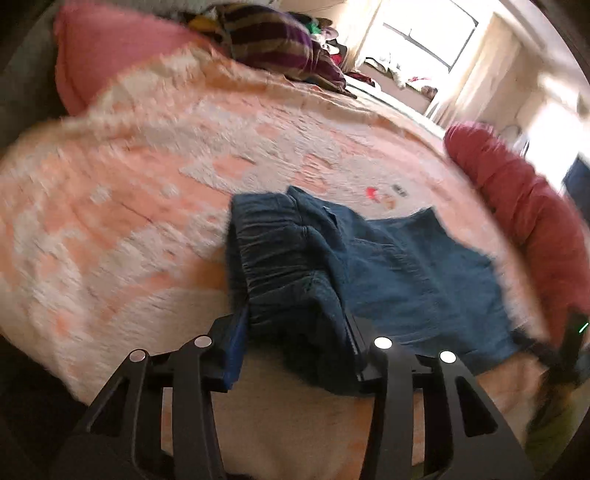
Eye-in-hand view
Measure how far the bunched waistband at [280, 266] and point [178, 172] are from each other. In millimetres, please. No need to be exact. Tell me briefly. Answer: The distance is about 174 mm.
distance from point [378, 358] to point [302, 395], in millimetres? No need to be exact. Tell me briefly. Answer: They're about 82 mm apart.
Seen from the camera, which is farther off, the bunched waistband at [280, 266] or point [160, 260]? Tell me briefly. Answer: I think point [160, 260].
the depth at point [378, 358], in millimetres? No need to be exact. Tell me briefly. Answer: Depth: 68 mm.
Point [271, 181] — depth, in millimetres? No need to be exact. Tell me briefly. Answer: Roughly 258 mm.
